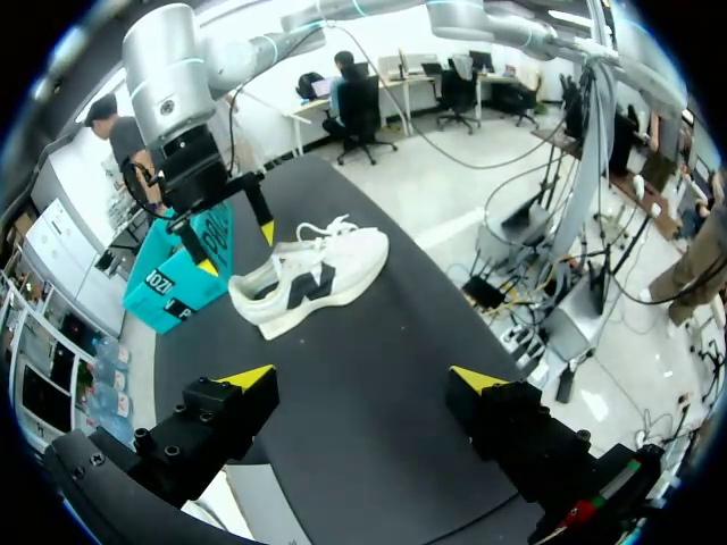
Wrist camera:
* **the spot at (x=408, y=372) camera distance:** 31.7 cm
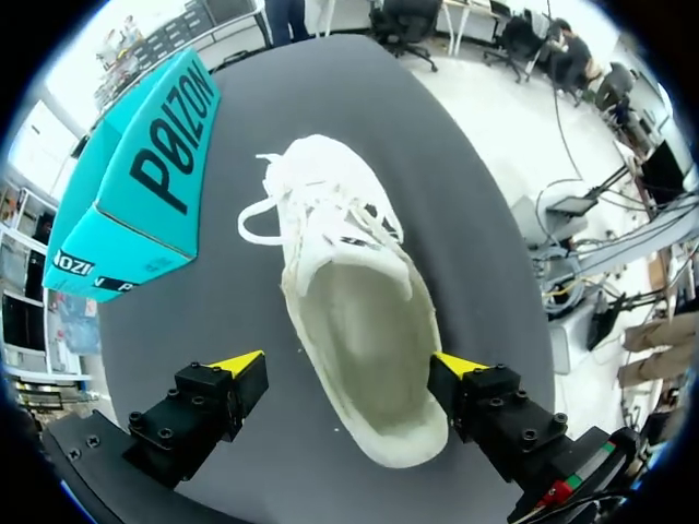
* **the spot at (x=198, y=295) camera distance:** 22.7 cm
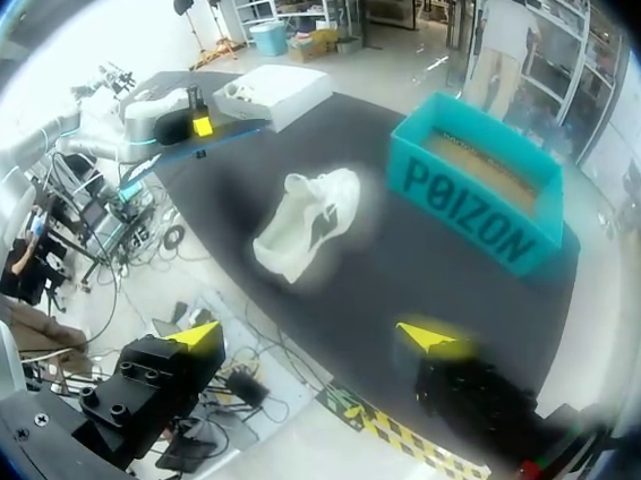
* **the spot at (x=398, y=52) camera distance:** 265.7 cm
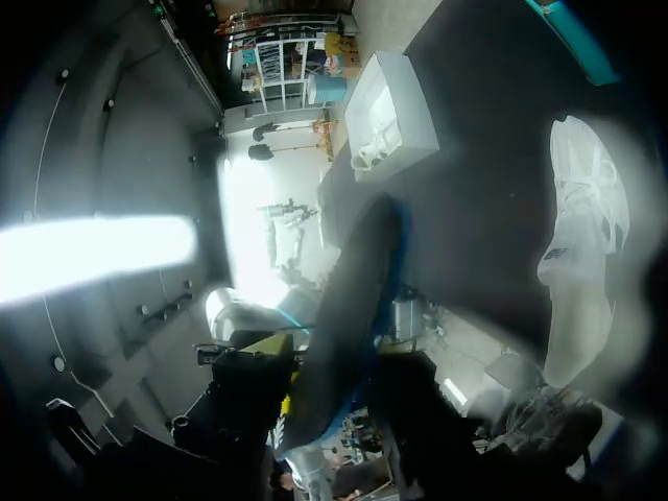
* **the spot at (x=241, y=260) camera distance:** 447.8 cm
